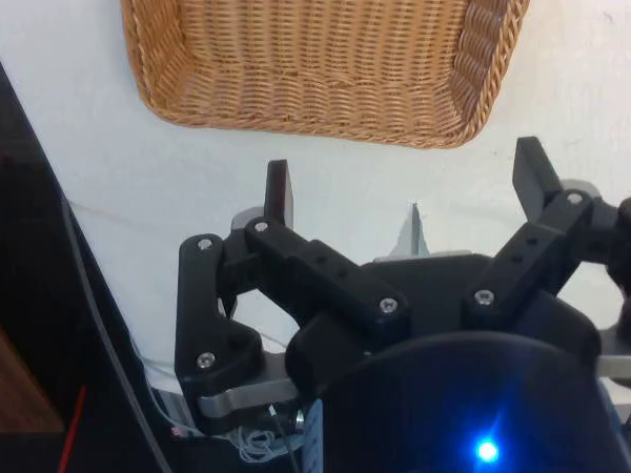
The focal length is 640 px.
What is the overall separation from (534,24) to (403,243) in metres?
0.272

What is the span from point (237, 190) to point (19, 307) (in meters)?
0.823

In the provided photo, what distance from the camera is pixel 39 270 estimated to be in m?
1.347

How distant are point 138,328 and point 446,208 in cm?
44.6

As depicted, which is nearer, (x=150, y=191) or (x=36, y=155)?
(x=150, y=191)

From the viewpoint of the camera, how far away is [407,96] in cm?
58.4

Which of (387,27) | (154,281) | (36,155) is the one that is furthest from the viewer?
(36,155)

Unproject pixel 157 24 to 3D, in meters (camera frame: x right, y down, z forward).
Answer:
(-0.125, -0.168, 0.517)

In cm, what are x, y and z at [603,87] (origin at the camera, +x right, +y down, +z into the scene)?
(26.6, -13.8, 59.7)

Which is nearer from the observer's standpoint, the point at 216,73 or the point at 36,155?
the point at 216,73

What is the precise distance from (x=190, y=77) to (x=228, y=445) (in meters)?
0.701

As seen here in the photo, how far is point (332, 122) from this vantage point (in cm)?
56.6

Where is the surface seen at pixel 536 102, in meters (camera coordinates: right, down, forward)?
(0.209, -0.127, 0.609)

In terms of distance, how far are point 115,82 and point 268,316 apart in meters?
0.364

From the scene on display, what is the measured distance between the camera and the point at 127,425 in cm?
110.9

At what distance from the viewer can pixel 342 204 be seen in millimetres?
702

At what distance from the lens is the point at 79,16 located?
0.558 m

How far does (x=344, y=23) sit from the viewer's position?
54.5 cm

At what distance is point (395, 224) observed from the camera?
72.1 centimetres

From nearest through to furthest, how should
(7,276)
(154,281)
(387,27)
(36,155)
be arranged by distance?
(387,27)
(154,281)
(7,276)
(36,155)

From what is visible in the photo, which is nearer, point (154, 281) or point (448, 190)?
point (448, 190)

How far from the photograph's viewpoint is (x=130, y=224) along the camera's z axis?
2.406ft

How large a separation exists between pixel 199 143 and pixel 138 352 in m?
0.381
